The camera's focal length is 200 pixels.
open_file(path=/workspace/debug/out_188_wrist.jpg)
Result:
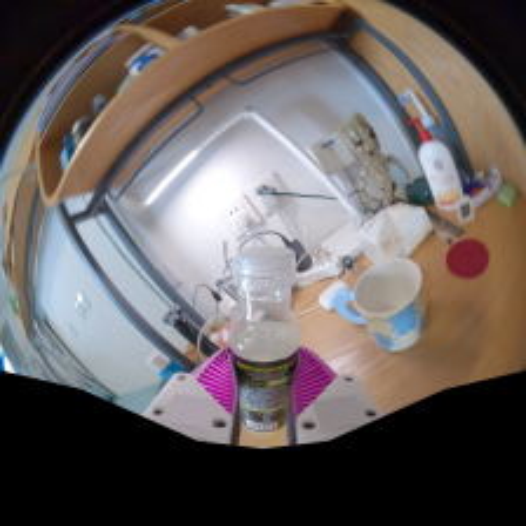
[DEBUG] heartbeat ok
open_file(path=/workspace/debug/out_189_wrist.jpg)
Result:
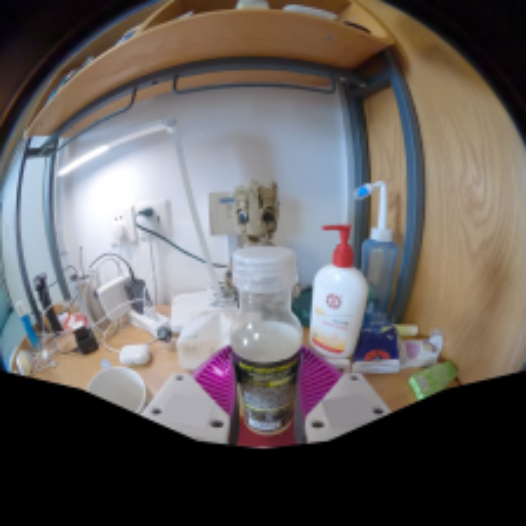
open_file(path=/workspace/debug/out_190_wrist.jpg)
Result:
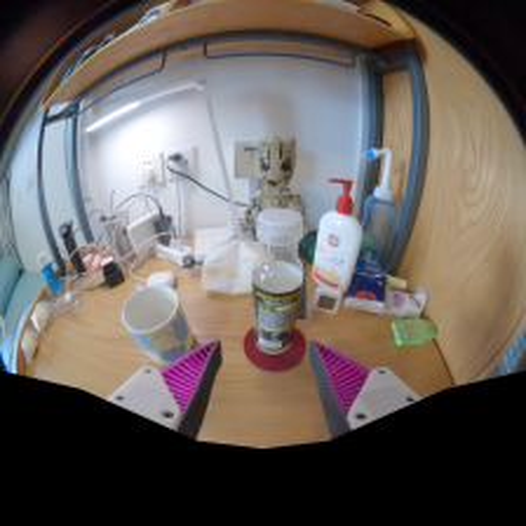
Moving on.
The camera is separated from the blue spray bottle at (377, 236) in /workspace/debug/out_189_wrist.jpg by 0.312 m.
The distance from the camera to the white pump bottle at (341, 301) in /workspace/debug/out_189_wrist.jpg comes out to 0.251 m.
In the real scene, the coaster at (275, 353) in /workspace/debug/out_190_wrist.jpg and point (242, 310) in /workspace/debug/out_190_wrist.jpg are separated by 0.102 m, point to point.
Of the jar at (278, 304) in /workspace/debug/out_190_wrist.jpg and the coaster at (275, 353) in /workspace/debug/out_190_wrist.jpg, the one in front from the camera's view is the jar.
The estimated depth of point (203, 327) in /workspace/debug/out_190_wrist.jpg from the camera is 0.316 m.
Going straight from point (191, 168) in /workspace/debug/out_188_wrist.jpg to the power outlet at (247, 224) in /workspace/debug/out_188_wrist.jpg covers 0.281 m.
